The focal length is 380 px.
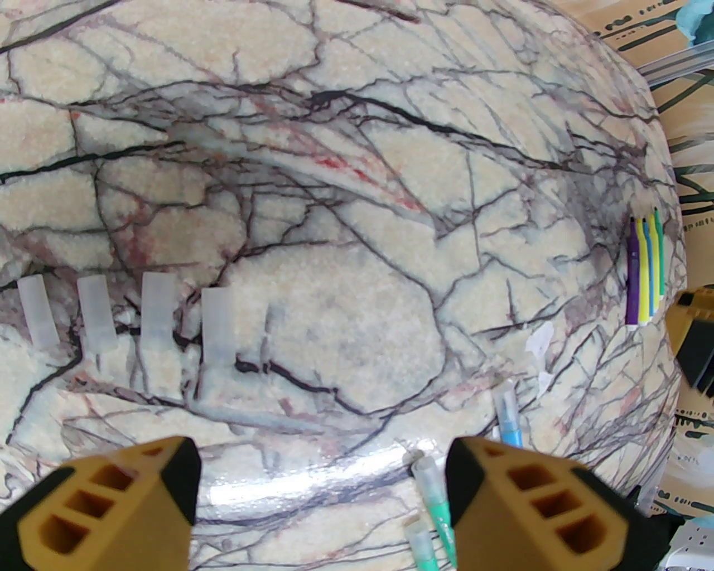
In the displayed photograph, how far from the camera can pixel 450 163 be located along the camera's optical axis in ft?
0.715

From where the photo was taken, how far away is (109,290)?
15.8 centimetres

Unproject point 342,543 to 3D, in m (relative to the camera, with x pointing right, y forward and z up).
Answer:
(0.012, 0.189, -0.172)

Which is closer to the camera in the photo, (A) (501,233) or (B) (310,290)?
(B) (310,290)

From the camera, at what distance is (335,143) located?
0.195 metres

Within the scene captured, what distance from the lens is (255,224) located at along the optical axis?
18.1 cm

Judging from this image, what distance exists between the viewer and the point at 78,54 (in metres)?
0.149

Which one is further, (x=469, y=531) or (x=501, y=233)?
(x=501, y=233)

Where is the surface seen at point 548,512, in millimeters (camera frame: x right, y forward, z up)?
(42, 47, -44)

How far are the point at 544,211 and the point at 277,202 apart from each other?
203mm

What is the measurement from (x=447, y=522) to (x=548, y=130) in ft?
1.039

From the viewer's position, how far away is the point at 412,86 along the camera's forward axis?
21.2 cm

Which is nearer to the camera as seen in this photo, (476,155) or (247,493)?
(247,493)

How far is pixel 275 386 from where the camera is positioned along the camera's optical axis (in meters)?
0.181

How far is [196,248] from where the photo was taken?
0.172 m

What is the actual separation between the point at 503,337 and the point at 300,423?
145 millimetres

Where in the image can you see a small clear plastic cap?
(427, 475)

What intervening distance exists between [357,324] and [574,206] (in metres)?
0.225
